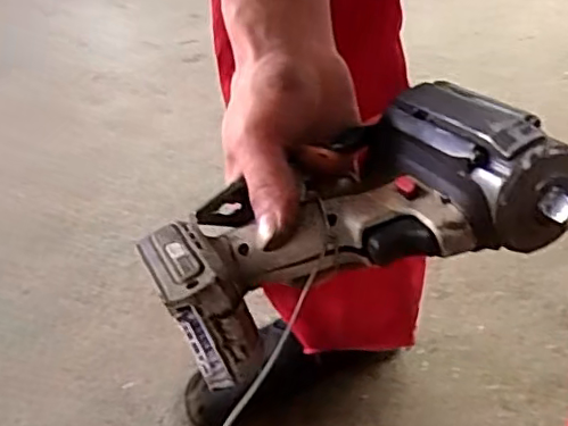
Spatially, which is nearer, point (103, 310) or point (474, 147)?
point (474, 147)

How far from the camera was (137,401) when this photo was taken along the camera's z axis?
0.731m

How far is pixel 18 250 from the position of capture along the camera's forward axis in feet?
3.424

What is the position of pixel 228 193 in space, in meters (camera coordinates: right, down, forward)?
(-0.030, -0.010, 0.361)

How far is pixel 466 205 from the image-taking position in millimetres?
310

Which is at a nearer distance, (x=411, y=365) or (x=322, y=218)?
(x=322, y=218)

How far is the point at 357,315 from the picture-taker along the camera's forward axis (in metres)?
0.662

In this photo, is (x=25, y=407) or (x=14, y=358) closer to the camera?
(x=25, y=407)

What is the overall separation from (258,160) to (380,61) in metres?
0.256

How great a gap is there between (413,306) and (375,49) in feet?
0.920

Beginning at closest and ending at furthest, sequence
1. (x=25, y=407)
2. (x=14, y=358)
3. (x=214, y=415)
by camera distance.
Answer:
(x=214, y=415), (x=25, y=407), (x=14, y=358)

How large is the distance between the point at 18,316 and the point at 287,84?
0.674 meters

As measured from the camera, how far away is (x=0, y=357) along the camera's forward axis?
81.5cm

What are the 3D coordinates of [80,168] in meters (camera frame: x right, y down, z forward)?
(-0.391, -0.085, 1.296)

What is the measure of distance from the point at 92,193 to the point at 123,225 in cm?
14.2

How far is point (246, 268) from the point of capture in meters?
0.332

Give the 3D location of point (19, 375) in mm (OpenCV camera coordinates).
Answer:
(-303, 187, 774)

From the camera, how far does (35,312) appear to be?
0.895 m

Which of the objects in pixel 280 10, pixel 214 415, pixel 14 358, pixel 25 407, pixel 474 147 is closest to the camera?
pixel 474 147

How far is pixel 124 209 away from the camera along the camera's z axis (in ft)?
3.746

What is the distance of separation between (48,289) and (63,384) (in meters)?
0.214

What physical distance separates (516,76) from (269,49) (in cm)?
153.0

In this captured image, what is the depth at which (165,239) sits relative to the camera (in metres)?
0.329
